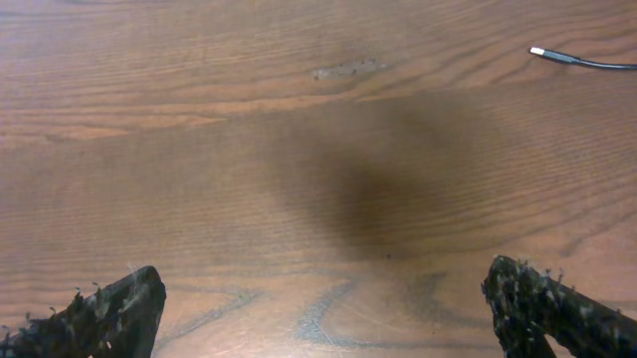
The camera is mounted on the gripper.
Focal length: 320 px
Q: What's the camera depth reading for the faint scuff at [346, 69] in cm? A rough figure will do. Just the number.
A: 36
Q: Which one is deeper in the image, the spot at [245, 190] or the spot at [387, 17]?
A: spot at [387, 17]
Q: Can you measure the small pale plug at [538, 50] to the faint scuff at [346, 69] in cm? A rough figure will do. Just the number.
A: 20
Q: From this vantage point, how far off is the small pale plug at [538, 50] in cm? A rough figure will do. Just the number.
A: 34
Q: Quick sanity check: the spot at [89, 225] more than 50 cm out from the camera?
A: Nope
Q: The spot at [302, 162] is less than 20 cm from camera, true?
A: Nope
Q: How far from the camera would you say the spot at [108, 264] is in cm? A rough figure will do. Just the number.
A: 30
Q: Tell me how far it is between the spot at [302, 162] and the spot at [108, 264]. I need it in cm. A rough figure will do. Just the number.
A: 20
